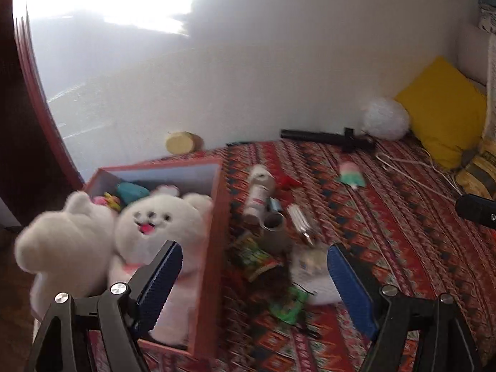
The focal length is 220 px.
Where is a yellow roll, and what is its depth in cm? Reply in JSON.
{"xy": [184, 142], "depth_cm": 69.0}
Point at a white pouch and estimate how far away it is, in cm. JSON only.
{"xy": [309, 264], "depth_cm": 34.0}
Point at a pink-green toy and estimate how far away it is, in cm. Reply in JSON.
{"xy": [352, 177], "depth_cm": 50.2}
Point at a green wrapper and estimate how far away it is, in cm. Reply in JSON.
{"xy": [288, 305], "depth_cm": 29.5}
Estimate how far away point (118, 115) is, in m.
0.615
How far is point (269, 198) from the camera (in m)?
0.460
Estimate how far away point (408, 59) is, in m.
0.549
